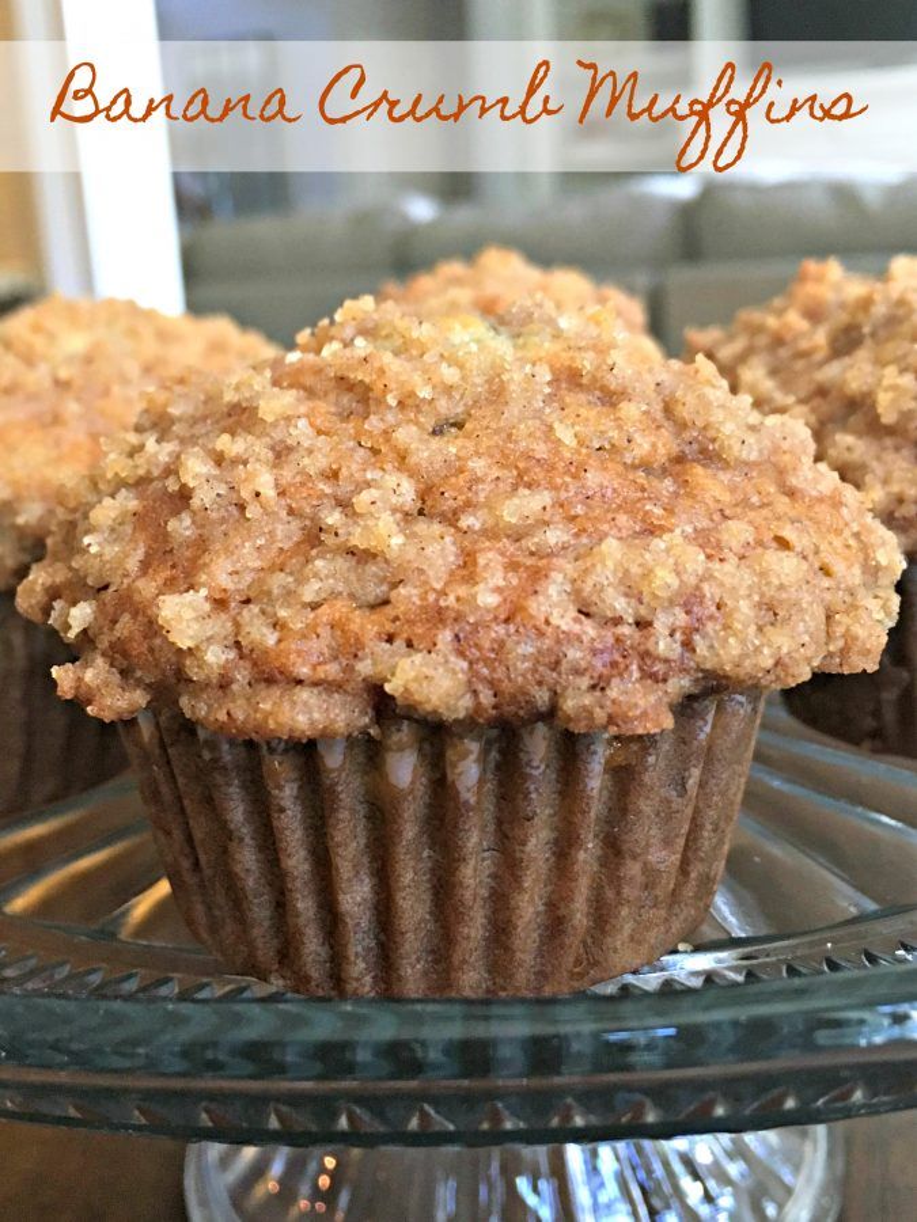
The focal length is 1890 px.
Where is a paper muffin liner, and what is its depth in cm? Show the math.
Location: (444, 850)
Edges: (162, 856), (727, 839)
Size in pixels = √((727 - 162)² + (856 - 839)²) = 565 px
Real size ≈ 6.0 cm
Depth = focal length × real size / size in pixels = 1890 × 6.0 / 565 = 20.1 cm
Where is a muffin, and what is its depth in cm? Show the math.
Location: (454, 642)
Edges: (67, 697), (895, 547)
Size in pixels = √((895 - 67)² + (697 - 547)²) = 841 px
Real size ≈ 8.6 cm
Depth = focal length × real size / size in pixels = 1890 × 8.6 / 841 = 19.3 cm
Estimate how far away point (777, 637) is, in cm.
18.5
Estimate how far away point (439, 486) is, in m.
0.190
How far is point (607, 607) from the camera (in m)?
0.180
